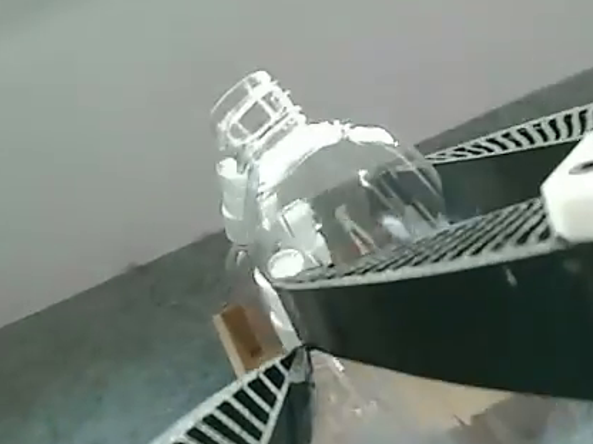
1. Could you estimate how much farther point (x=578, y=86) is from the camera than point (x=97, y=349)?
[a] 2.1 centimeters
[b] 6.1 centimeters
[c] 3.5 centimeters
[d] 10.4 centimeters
[d] 10.4 centimeters
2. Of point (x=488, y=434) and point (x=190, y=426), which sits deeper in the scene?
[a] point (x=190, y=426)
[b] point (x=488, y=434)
[b] point (x=488, y=434)
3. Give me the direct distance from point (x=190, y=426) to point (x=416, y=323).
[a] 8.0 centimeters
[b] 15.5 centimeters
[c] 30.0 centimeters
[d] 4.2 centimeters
[d] 4.2 centimeters
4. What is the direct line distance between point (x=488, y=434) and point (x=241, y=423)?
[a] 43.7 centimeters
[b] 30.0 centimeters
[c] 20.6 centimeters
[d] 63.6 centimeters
[c] 20.6 centimeters
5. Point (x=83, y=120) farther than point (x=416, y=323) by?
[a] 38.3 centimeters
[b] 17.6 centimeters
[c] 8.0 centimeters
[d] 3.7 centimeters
[a] 38.3 centimeters
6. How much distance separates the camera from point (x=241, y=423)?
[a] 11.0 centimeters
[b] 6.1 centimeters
[a] 11.0 centimeters
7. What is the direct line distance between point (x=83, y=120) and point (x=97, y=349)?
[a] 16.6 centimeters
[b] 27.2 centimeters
[a] 16.6 centimeters
